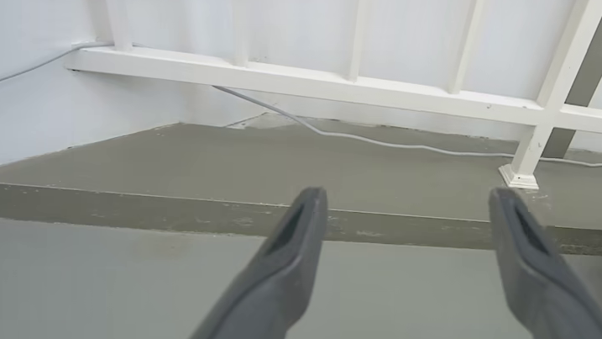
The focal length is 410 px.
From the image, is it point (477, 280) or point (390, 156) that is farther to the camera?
point (390, 156)

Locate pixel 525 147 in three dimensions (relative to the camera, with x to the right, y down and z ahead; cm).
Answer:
(45.5, -4.7, 77.0)

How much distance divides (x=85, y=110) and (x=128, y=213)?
20.4 centimetres

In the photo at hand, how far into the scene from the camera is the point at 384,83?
2.395 feet

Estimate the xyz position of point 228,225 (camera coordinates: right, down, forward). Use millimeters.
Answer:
(-121, 97, 752)

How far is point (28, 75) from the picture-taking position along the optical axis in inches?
28.50

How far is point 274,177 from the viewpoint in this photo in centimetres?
79.4

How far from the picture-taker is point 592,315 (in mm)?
59

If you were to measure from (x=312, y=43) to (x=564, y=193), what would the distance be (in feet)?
2.130

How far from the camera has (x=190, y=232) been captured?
765 mm

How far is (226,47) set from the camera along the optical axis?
90.3cm

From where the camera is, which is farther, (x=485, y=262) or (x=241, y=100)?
(x=241, y=100)

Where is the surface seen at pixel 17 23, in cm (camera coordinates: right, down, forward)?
(-40.4, -21.1, 67.7)

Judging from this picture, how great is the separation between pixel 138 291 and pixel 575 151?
100.2 centimetres

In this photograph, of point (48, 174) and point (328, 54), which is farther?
point (328, 54)

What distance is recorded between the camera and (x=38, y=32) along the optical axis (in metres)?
0.698

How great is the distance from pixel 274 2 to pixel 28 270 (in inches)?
25.48

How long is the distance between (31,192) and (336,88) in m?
0.518

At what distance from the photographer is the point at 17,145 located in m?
0.771

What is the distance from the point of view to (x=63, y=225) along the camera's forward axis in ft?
2.546

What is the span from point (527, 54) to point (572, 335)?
3.375ft
